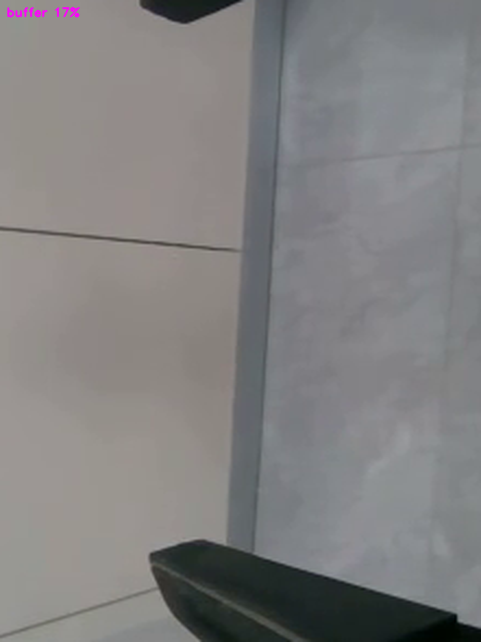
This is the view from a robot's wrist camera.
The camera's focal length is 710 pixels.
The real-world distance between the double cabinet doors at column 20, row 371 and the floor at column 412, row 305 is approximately 18 inches.
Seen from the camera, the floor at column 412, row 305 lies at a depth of 34 inches.
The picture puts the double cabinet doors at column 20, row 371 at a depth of 27 inches.
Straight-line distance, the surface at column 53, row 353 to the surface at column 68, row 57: 12 inches.
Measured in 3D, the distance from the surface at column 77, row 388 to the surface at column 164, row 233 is 8 inches.
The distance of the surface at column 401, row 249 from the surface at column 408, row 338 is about 4 inches.
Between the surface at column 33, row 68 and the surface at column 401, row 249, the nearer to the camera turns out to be the surface at column 33, row 68.
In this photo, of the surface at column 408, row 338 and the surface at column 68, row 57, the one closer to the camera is the surface at column 68, row 57.
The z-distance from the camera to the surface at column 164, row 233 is 32 inches.
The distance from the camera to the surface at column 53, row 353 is 28 inches.
